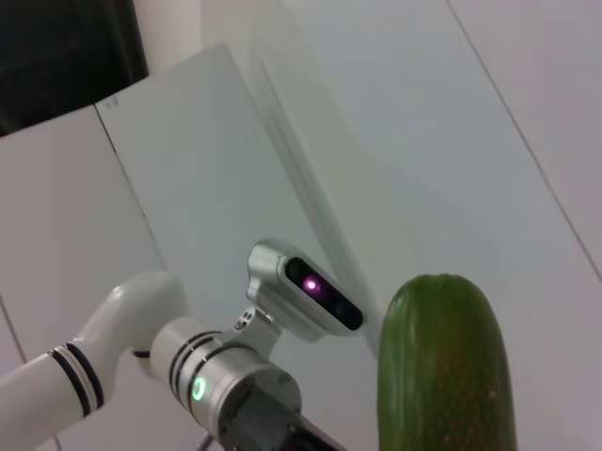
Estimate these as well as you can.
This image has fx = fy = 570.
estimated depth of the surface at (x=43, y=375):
426 mm
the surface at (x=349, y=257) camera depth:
1136 mm
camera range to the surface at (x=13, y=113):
2982 mm
